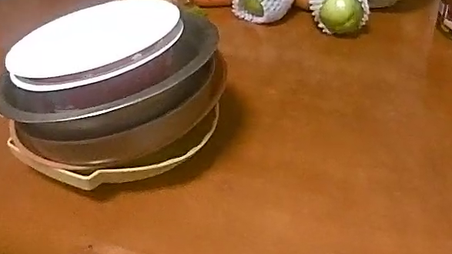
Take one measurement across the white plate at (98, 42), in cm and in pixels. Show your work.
Actual size ≈ 10.5 cm
Edge pixels: (7, 71), (180, 17)
Size in pixels = √((180 − 7)² + (71 − 17)²) = 181 px
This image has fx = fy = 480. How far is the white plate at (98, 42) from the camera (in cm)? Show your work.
Depth = focal length × actual size / size in pixels = 480 × 10.5 / 181 = 27.8 cm
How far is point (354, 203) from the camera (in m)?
0.291
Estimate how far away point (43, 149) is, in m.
0.272
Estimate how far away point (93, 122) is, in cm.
24.5
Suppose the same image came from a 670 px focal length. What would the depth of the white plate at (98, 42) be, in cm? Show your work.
Depth = focal length × actual size / size in pixels = 670 × 10.5 / 181 = 38.9 cm
